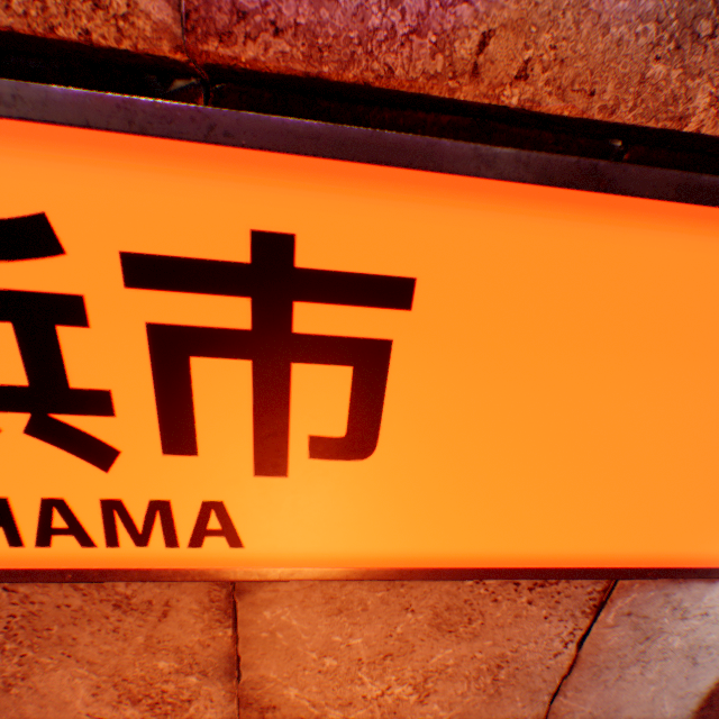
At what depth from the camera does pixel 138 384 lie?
1129mm

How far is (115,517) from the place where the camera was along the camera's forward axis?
1324 millimetres

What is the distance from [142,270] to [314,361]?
0.54 metres

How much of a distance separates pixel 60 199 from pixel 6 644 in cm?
223

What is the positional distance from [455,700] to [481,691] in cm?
18

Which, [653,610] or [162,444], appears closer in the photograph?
[162,444]

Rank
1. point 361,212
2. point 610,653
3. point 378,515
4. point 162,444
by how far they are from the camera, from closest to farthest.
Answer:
point 361,212, point 162,444, point 378,515, point 610,653

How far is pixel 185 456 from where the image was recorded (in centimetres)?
125

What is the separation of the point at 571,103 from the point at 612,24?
0.54 ft

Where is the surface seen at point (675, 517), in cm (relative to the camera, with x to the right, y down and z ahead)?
(138, 69, 157)

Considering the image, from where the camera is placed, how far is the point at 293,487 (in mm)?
1335

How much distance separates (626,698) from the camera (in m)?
2.45

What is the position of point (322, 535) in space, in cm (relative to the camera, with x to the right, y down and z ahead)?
(-15, 71, 144)

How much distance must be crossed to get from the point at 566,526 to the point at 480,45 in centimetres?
171

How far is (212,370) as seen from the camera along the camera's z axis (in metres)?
1.13

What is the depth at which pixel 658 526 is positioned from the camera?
1580 mm

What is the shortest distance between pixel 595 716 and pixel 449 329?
3222mm

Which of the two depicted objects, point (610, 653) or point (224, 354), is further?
point (610, 653)

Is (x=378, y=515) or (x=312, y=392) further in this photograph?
(x=378, y=515)

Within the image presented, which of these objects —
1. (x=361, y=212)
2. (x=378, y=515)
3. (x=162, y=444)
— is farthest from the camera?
(x=378, y=515)

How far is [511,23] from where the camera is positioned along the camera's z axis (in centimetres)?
80

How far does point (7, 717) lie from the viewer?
2018 mm

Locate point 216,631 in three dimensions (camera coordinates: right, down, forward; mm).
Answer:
(-735, 1397, 1844)
